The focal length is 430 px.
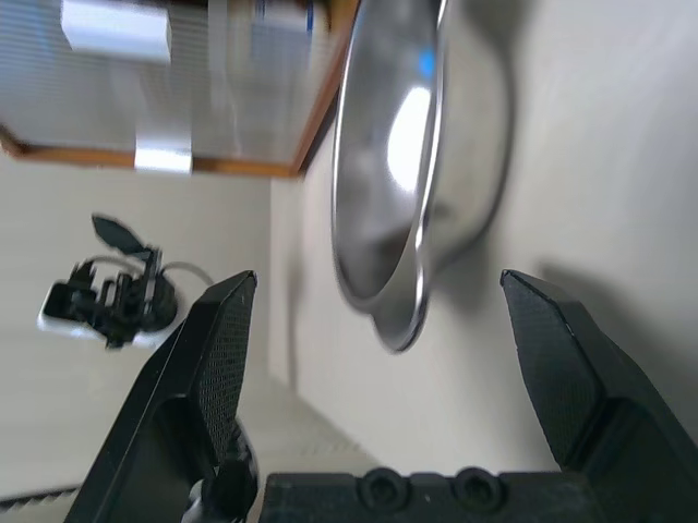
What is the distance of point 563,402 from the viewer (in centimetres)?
7.9

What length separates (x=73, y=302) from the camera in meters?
0.401

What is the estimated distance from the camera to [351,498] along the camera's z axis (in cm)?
6.2

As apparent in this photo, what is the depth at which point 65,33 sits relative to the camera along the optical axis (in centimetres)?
26.8

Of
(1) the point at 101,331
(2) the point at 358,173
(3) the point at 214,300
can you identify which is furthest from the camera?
(1) the point at 101,331

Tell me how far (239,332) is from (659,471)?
0.077 m

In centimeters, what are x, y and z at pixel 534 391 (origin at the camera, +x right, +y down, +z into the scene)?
(4.1, 2.8, 9.2)

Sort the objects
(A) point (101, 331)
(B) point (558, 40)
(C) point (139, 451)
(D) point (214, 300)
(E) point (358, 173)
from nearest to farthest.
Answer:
(C) point (139, 451), (D) point (214, 300), (B) point (558, 40), (E) point (358, 173), (A) point (101, 331)

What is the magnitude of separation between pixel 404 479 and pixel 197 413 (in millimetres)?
34

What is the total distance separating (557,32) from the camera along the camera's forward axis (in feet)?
0.403

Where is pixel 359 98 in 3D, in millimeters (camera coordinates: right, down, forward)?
(8, -86, 226)

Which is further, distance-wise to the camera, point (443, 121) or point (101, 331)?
point (101, 331)

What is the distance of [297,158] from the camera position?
1.583ft

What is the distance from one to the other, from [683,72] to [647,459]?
7.9 centimetres

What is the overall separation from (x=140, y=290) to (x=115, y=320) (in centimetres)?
4.3

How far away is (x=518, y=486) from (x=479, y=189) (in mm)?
94

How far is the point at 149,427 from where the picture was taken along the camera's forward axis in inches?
2.47

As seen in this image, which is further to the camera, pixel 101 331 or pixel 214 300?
pixel 101 331

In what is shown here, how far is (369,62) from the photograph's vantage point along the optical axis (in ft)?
0.715

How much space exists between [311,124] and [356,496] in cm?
39.0

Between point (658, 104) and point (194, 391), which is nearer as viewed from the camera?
point (194, 391)

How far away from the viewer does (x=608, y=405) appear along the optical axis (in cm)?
6.7

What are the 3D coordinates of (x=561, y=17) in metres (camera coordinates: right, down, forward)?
(0.063, -0.070, 0.122)
